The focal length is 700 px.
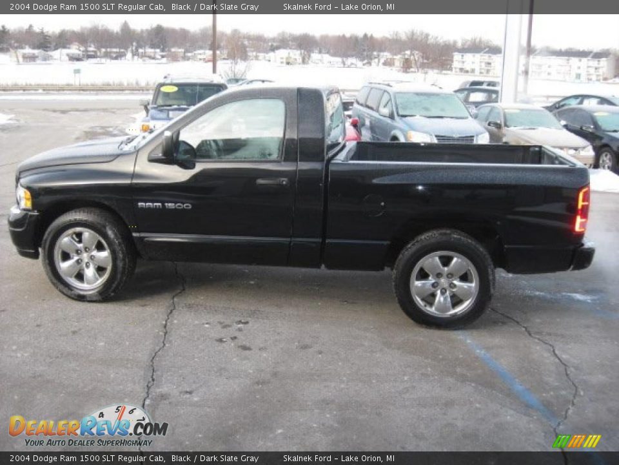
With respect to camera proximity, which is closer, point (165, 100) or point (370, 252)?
point (370, 252)

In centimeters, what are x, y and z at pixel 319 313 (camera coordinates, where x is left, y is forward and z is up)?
(-8, 580, -67)

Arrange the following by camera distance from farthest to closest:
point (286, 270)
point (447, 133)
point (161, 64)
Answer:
point (161, 64), point (447, 133), point (286, 270)

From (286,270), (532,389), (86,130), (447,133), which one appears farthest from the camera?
(86,130)

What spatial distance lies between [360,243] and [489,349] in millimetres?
1265

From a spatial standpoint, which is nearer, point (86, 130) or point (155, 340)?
point (155, 340)

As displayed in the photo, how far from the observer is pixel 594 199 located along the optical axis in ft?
37.1

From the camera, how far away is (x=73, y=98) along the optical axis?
3556 cm

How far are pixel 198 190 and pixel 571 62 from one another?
6651 cm

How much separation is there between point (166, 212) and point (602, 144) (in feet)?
38.3

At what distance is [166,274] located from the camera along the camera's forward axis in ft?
22.1

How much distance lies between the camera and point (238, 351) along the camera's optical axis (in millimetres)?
5004

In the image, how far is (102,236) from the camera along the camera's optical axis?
5695 mm

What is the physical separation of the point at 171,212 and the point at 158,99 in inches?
348

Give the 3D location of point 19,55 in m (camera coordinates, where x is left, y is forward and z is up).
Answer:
(30.57, 73.25, 18.56)

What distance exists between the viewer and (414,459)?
12.0ft

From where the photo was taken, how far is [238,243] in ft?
18.5

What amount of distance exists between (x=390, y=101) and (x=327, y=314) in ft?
29.4

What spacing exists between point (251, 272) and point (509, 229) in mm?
2605

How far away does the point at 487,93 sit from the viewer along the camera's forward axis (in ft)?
81.0

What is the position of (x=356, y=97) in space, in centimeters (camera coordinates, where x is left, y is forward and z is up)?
(-116, 1725, 333)

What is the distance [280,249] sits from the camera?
5.62 m
